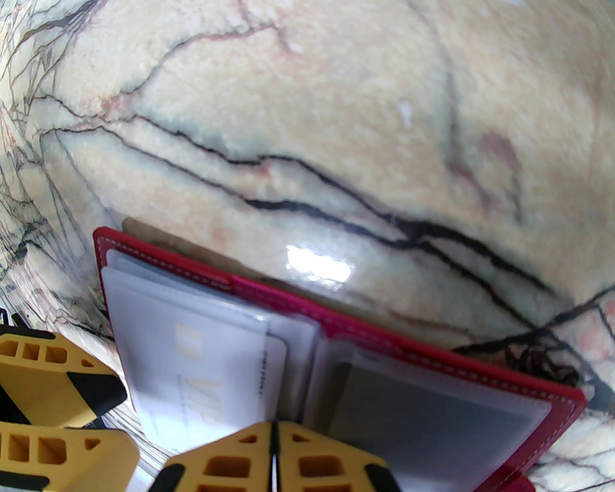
Operator: If a scanner moves across this frame right to left, which of the pale grey-blue credit card at (192, 370) or the grey card at (423, 413) gets scanned earlier?
Robot: The grey card.
Operator: Would panning the wrist camera slightly right bring the pale grey-blue credit card at (192, 370) nearer the image centre?
Robot: No.
